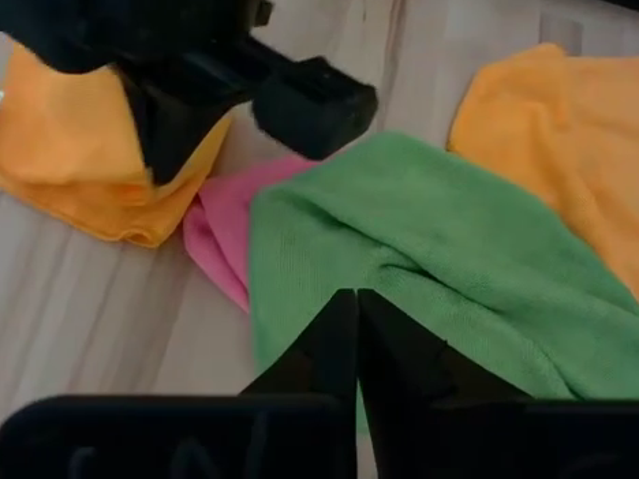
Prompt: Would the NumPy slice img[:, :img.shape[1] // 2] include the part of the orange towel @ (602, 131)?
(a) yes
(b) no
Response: b

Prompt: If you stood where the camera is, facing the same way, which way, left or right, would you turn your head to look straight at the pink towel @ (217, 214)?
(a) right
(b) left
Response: b

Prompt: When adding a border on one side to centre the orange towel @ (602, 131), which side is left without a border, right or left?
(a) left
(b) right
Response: a

